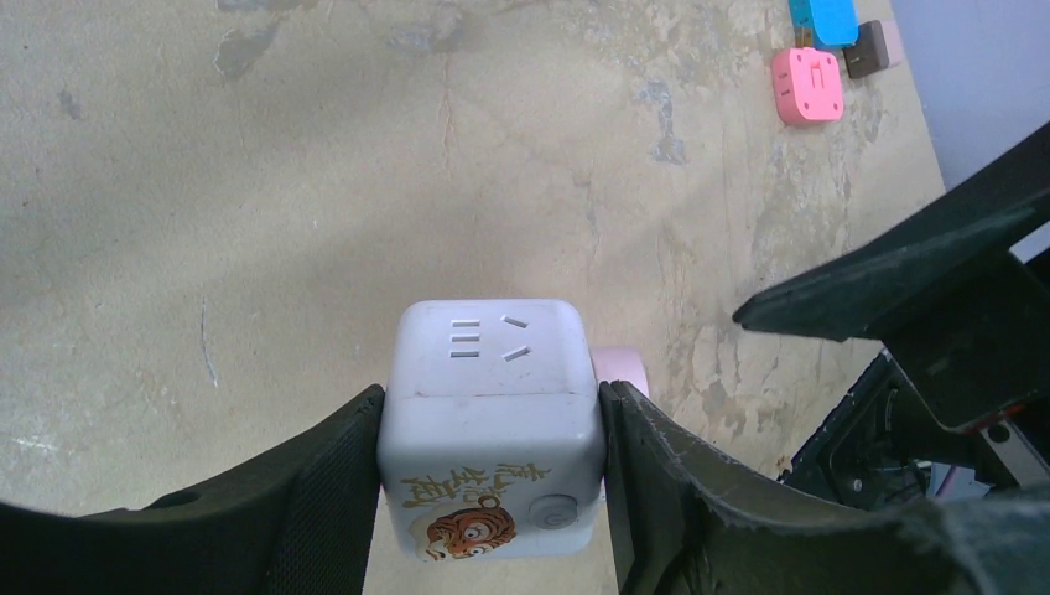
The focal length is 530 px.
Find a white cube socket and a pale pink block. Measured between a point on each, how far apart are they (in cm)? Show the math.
White cube socket: pixel (490, 430), depth ≈ 12.5 cm
Pale pink block: pixel (807, 81), depth ≈ 40.0 cm
Difference in the image plane ≈ 29.5 cm
Depth difference = 40.0 - 12.5 = 27.5 cm
Straight-line distance = √(difference in the image plane² + depth difference²) = √(29.5² + 27.5²) = 40.3 cm
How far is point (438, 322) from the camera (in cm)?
15.4
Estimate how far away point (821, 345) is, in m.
0.421
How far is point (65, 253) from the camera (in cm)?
18.9
